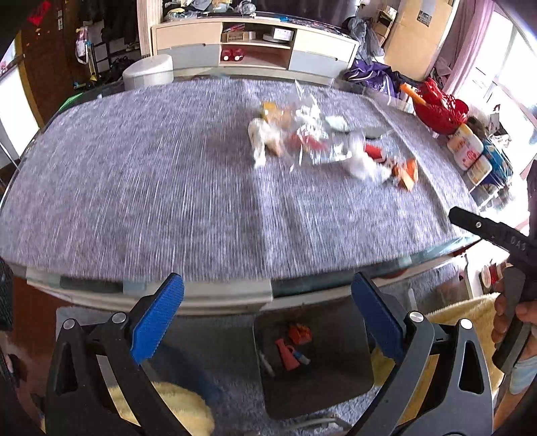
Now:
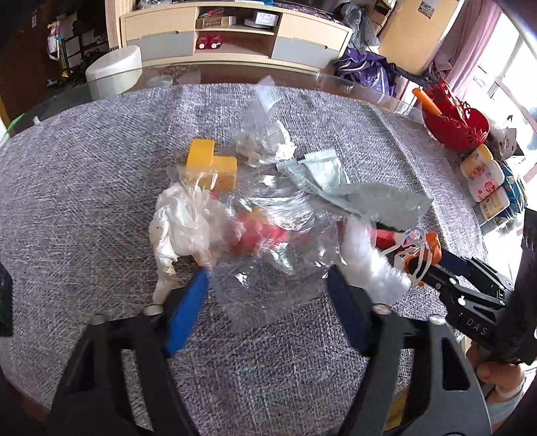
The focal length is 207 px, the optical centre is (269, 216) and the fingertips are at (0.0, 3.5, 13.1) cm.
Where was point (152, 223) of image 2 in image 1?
[253, 127]
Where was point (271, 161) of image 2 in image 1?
[308, 118]
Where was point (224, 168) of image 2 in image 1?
[284, 114]
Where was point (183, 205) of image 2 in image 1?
[266, 124]
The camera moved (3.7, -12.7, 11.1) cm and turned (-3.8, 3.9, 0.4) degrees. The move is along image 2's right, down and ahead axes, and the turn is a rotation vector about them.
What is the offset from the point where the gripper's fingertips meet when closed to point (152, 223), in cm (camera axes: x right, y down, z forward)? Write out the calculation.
In image 1: (253, 127)
Lens distortion: too large to triangulate
Depth ≈ 11.4 cm
Right of the camera ≈ -7.2 cm
Down from the camera ≈ 0.4 cm
Offset = (right, down, depth) - fingertips = (-7.2, 0.4, 11.4) - (0.0, 3.5, 13.1) = (-7.2, -3.1, -1.7) cm
Is that point where the fingertips would close? no
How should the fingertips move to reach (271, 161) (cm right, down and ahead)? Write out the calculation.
In image 1: (308, 118)
Lens distortion: too large to triangulate
Depth ≈ 16.8 cm
Right of the camera = (x - centre x) * depth / focal length = (271 - 269) * 16.8 / 207 = 0.2 cm
Down from the camera = (y - centre y) * depth / focal length = (161 - 216) * 16.8 / 207 = -4.5 cm
Offset = (right, down, depth) - fingertips = (0.2, -4.5, 16.8) - (0.0, 3.5, 13.1) = (0.2, -8.0, 3.7) cm
Is that point where the fingertips would close? no
